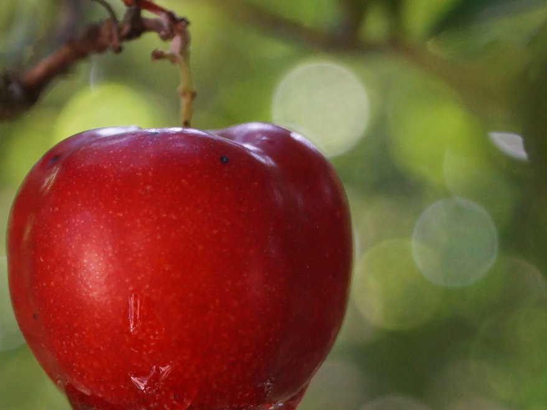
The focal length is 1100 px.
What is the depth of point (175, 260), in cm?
6.3
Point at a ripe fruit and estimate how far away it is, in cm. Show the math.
Location: (180, 275)
Edge pixels: (10, 266), (346, 283)
Apparent size = sqrt((346 - 10)^2 + (283 - 266)^2) = 336 px
True size: about 2.0 cm
Depth = focal length * true size / apparent size = 1100 * 2.0 / 336 = 6.5 cm
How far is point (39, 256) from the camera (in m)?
0.067
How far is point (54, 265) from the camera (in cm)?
6.6
